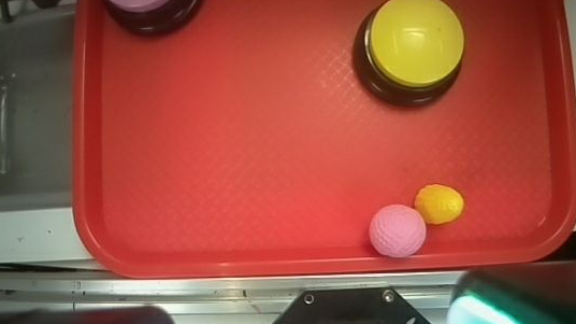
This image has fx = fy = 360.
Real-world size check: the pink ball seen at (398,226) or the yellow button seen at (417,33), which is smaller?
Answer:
pink ball
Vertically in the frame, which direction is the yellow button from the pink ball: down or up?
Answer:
up
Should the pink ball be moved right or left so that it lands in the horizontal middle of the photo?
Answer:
left
